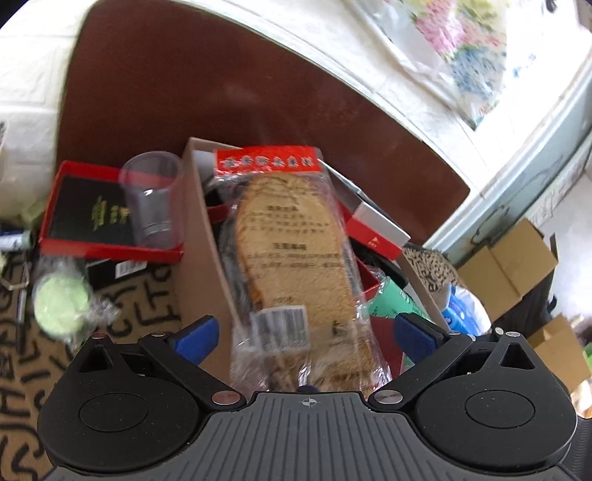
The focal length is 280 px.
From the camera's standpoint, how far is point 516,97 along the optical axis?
47.9cm

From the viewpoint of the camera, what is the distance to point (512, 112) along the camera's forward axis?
52.5 cm

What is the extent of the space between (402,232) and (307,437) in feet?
0.922

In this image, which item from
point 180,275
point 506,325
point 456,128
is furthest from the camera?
point 506,325

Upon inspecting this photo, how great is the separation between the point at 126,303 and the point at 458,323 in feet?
1.829

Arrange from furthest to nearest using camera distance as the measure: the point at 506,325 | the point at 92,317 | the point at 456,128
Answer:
1. the point at 506,325
2. the point at 456,128
3. the point at 92,317

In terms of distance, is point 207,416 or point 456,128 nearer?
point 207,416

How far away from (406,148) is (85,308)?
1.624 ft

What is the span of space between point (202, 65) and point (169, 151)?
0.104 metres

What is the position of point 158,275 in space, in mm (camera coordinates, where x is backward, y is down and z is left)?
(-262, 26, 158)

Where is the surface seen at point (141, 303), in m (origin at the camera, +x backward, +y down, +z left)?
(-0.231, 0.051, 0.161)

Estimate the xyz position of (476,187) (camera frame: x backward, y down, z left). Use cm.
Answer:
(-76.8, -20.9, -55.2)

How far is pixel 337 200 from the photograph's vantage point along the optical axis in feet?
0.938

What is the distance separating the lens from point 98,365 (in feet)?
0.233

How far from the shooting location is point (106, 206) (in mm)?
214

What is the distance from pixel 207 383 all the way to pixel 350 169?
39.9 cm

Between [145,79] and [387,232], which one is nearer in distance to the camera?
[145,79]

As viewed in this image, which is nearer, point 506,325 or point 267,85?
point 267,85

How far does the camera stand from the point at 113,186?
0.230 metres

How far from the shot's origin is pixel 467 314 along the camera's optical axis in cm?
50.4

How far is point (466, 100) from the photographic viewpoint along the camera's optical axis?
1.196ft

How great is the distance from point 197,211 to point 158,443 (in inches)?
7.45

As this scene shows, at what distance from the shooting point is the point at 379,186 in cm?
48.1
